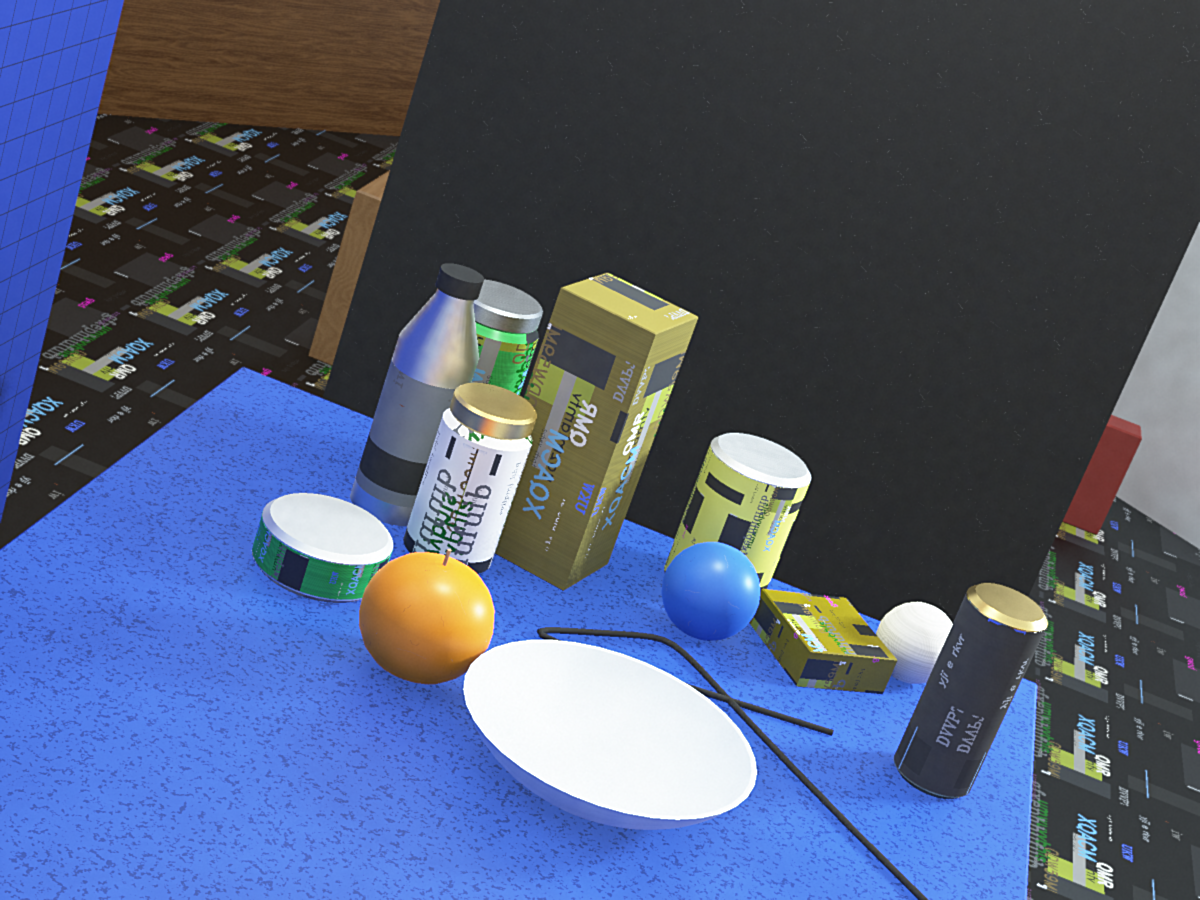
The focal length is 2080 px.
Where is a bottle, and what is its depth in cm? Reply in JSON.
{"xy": [418, 396], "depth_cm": 138.4}
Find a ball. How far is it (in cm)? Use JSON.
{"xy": [710, 591], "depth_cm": 137.5}
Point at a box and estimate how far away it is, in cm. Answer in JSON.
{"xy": [822, 642], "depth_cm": 140.3}
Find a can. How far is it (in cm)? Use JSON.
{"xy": [320, 547], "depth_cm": 128.1}
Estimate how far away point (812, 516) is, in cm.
185.8
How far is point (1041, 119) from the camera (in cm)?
170.5
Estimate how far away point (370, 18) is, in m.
5.488
